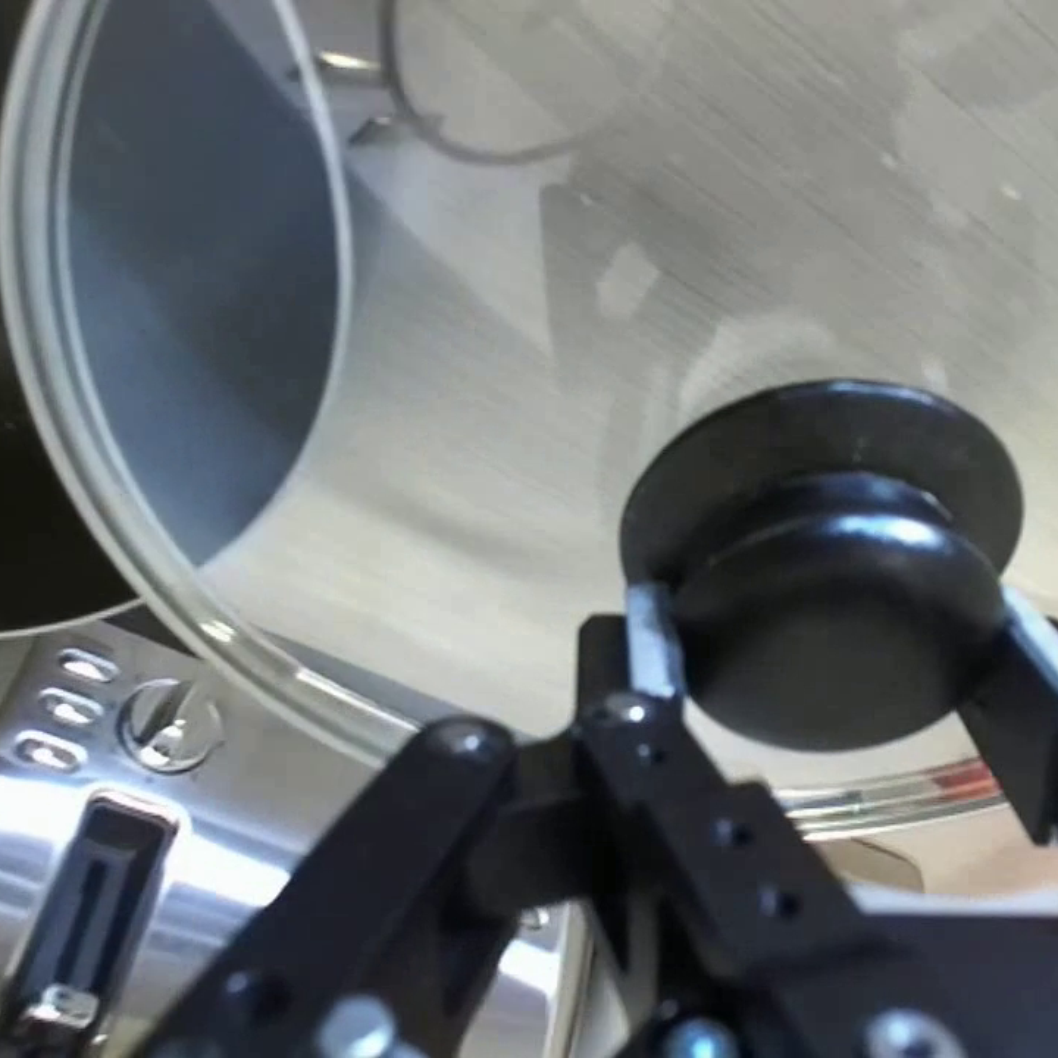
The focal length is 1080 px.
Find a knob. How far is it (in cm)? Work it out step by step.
Position in the image: (168, 714)
Edges: (171, 679), (171, 773)
Size in the image = 773 - 679 = 94 px
True size: about 3.5 cm
Depth = focal length * true size / size in the image = 1080 * 3.5 / 94 = 40.2 cm
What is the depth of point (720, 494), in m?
0.157
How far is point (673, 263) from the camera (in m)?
0.299
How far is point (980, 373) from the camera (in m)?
0.323
